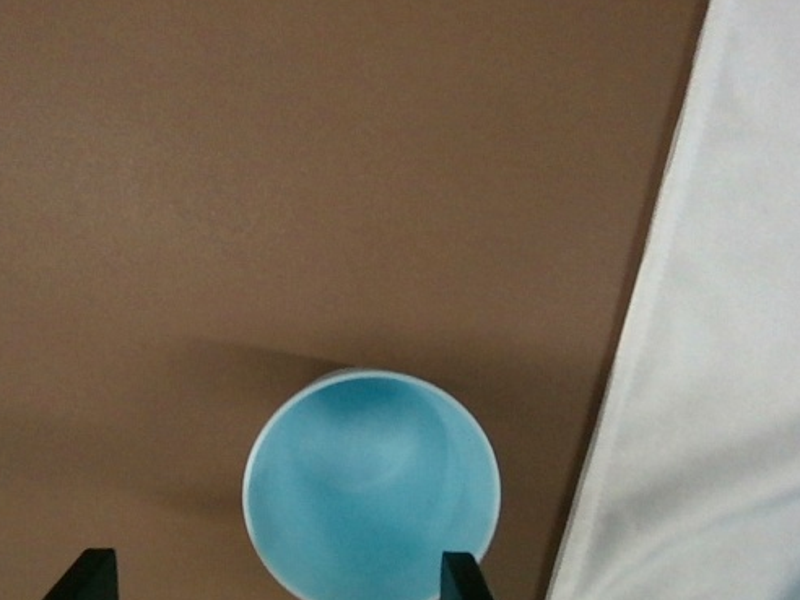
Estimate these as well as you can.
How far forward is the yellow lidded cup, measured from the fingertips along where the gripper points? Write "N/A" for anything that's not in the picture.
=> N/A
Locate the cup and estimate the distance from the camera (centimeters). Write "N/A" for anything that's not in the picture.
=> (369, 490), 27 centimeters
